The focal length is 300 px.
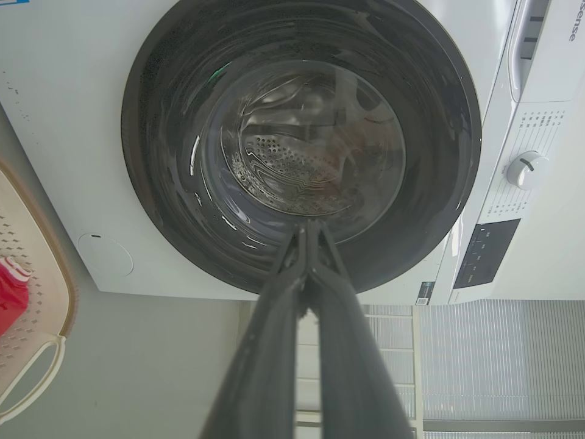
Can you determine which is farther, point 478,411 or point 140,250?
point 478,411

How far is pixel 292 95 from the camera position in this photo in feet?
1.475

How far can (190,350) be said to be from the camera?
1193 mm

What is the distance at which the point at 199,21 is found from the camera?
33.4 cm

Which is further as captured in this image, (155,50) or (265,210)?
(265,210)

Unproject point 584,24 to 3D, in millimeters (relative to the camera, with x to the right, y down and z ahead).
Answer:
(364, -244, 322)

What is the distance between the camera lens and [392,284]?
57.4 cm

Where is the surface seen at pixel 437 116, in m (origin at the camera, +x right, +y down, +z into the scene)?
(0.185, -0.133, 0.368)

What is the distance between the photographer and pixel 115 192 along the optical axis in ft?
1.685

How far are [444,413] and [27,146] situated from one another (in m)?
2.449

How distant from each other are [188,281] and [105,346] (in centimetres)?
31.7

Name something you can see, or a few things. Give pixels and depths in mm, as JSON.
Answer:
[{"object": "door", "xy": [168, 183], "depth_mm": 459}, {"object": "dial", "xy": [525, 169], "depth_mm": 415}]

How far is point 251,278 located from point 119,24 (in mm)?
413

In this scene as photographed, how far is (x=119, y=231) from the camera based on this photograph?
0.563 meters

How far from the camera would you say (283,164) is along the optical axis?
1.703 feet

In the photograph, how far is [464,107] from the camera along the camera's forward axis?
35.5 centimetres

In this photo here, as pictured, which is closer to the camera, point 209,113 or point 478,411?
point 209,113

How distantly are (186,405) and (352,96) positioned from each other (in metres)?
1.247
